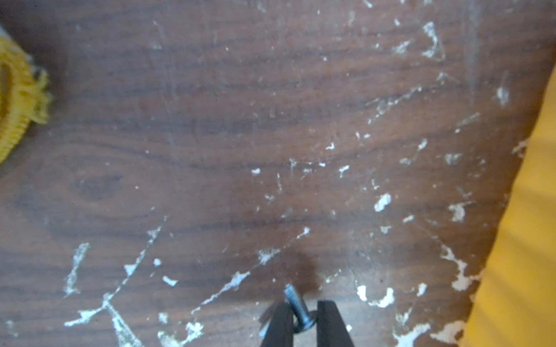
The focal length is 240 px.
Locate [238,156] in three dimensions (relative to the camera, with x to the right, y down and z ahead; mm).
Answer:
(-14, -6, 92)

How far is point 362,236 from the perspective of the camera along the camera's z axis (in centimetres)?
9.6

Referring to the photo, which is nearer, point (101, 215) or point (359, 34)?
point (359, 34)

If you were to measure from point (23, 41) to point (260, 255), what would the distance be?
0.348 ft

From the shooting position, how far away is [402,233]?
0.09m

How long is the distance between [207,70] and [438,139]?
0.09 meters

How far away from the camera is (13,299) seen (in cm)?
11.2

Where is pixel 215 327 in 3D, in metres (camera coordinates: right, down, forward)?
(-0.027, 0.064, 0.110)

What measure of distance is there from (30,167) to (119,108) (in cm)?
4.1

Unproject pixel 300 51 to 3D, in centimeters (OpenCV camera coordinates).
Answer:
(0.8, -3.9, 8.3)

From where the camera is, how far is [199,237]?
100 millimetres

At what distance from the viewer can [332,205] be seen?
9.4cm

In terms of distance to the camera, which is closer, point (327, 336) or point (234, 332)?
point (327, 336)

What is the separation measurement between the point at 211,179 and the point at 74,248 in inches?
2.48

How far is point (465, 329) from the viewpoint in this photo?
0.10m

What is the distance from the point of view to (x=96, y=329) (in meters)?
0.11

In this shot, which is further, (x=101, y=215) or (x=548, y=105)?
(x=101, y=215)

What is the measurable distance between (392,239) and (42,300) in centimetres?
14.9

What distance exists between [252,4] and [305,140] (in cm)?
4.5

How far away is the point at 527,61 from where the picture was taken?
0.08 m

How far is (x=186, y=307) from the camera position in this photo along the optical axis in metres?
0.11
